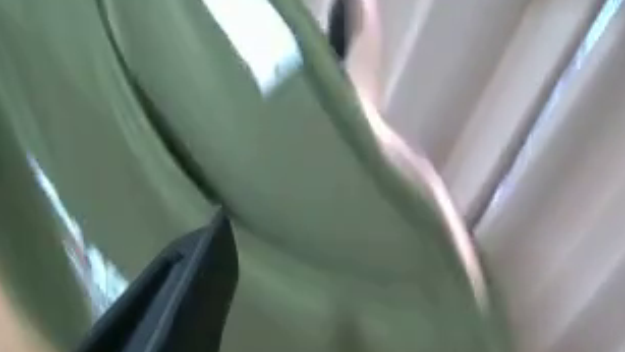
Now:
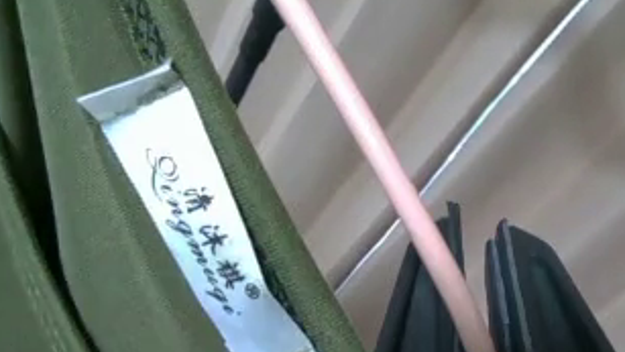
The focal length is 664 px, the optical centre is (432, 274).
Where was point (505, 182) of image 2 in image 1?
[590, 151]
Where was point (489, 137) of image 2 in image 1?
[568, 110]
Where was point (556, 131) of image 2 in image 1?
out of view
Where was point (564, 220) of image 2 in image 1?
out of view
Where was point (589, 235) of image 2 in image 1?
out of view
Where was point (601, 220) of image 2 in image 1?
out of view
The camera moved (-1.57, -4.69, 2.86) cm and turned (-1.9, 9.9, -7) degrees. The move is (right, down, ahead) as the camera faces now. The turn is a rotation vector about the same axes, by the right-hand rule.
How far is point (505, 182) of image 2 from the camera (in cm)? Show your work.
Match in image 1: (590, 151)
Lens distortion: small
Corrected for the turn = (590, 151) rotated by (1.9, -9.9, 7) degrees = (488, 145)
Parallax in y = 145 - 182 = -37 px
Pixels from centre = 145 - 274 = -129 px
Depth = (focal length * move down - pixels from centre * move ahead) / parallax = (664 * (-4.69) - (-129) * 2.86) / (-37) = (-3114.16 - (-368.94)) / (-37) = -2745.22 / (-37) = 74.2 cm
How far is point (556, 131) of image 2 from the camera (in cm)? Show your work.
Match in image 1: out of view, so can't triangulate
Depth by eye: about 66.3 cm
